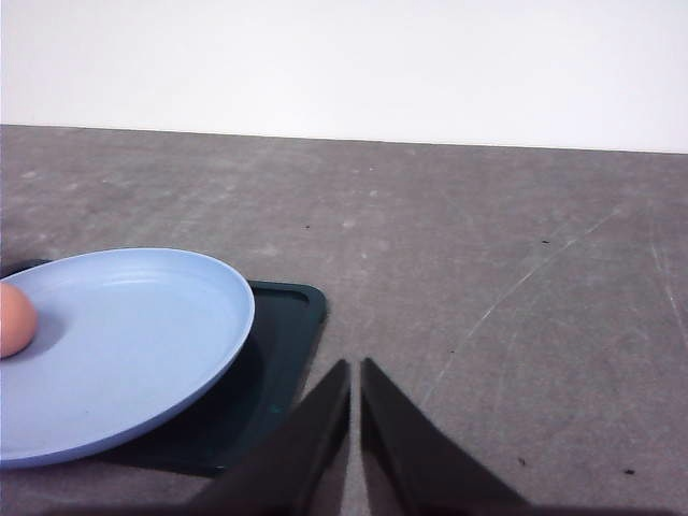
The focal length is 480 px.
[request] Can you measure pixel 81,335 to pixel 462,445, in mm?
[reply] 248 mm
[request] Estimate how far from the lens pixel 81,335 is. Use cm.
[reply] 31.9 cm
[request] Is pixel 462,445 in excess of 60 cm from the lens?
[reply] No
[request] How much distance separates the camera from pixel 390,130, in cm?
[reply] 69.7 cm
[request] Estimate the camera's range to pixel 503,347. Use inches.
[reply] 12.8 in
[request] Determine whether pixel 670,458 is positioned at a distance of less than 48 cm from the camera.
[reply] Yes
